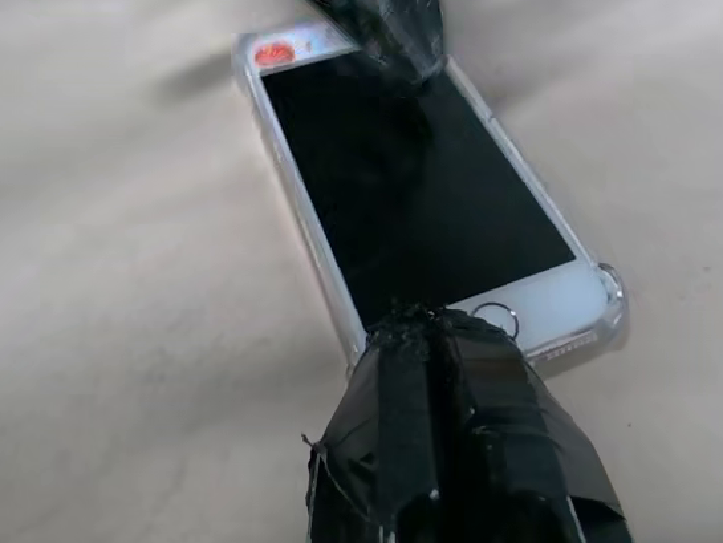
Does point (x=142, y=429) sit beyond the 0.2 m mark from the camera?
Answer:
no
Camera distance of point (x=681, y=321)? Reply in plain English.
Answer:
Estimated at 0.111 m.
How far is point (x=19, y=328) from where the picture was taken? Reply in plain English.
Answer:
That's 0.119 m.
Distance of point (x=19, y=328) relative to point (x=243, y=272)? Reply in plain English.
Answer:
Best guess: 0.052 m.
From point (x=239, y=284), how far is point (x=142, y=429)? Reply in plain English.
Answer:
Around 0.037 m.
Find the depth of point (x=239, y=284). Reply in plain English.
Answer:
About 0.122 m from the camera.
